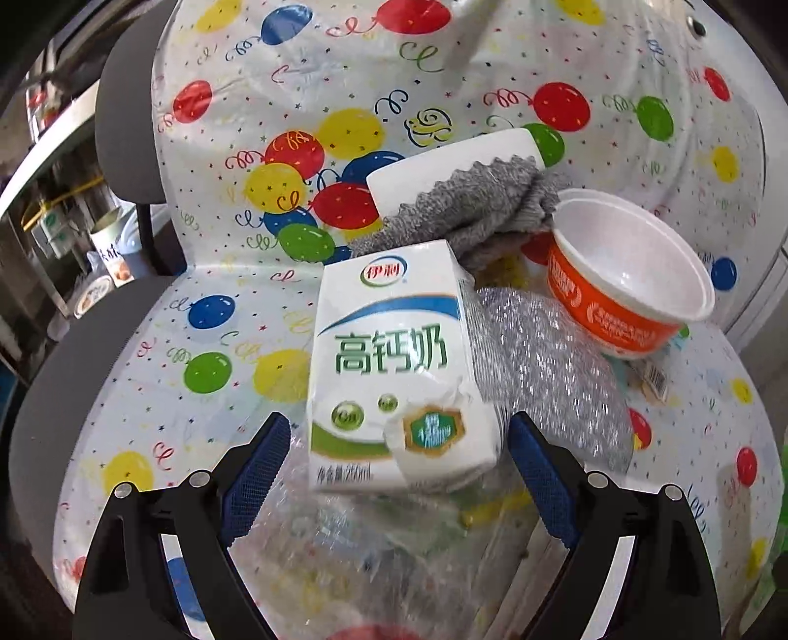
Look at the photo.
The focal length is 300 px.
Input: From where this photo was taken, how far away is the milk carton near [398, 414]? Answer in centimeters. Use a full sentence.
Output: In this image, the depth of the milk carton near [398, 414] is roughly 10.2 cm.
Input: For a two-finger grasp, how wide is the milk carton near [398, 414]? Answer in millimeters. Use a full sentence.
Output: The physical width of the milk carton near [398, 414] comes out to 64 mm.
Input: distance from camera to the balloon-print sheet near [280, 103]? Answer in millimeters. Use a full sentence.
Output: Looking through the camera, the balloon-print sheet near [280, 103] is about 158 mm away.
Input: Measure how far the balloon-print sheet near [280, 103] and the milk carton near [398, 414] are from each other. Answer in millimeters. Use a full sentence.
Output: Measured point to point, the balloon-print sheet near [280, 103] and the milk carton near [398, 414] are 218 mm apart.
